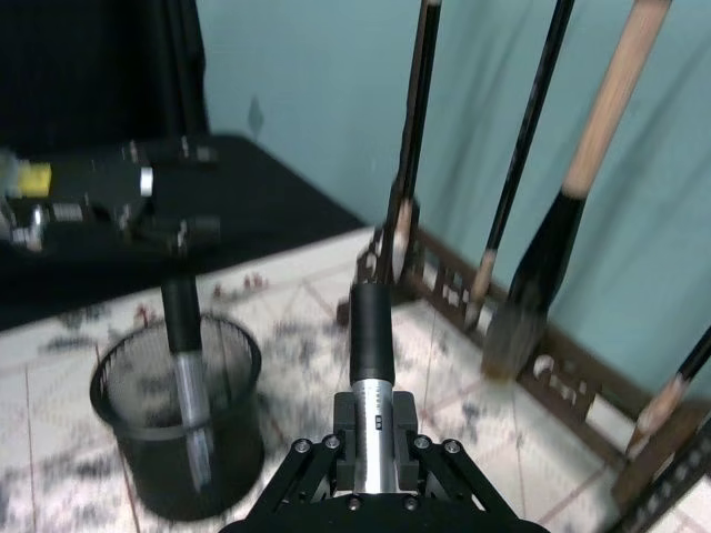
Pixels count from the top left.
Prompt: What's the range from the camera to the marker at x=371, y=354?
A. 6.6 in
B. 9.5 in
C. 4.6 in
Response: A.

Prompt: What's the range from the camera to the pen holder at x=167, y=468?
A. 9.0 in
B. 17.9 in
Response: A.

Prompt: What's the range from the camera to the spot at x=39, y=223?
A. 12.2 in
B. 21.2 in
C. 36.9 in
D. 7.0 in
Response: A.

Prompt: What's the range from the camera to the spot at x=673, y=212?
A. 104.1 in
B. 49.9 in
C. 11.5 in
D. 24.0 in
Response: C.

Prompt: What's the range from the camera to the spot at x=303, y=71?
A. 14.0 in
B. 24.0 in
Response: B.

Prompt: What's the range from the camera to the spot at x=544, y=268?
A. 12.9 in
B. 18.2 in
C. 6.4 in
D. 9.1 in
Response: D.

